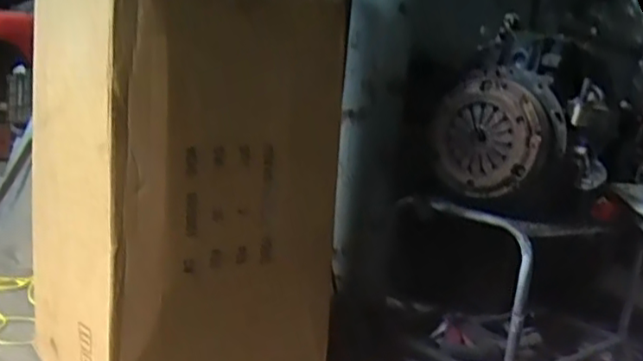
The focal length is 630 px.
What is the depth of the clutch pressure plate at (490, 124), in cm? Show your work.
Endpoints: (491, 69), (490, 197)
Actual size ≈ 28.4 cm
Size in pixels = √((491 − 490)² + (197 − 69)²) = 128 px
Depth = focal length × actual size / size in pixels = 630 × 28.4 / 128 = 139.8 cm
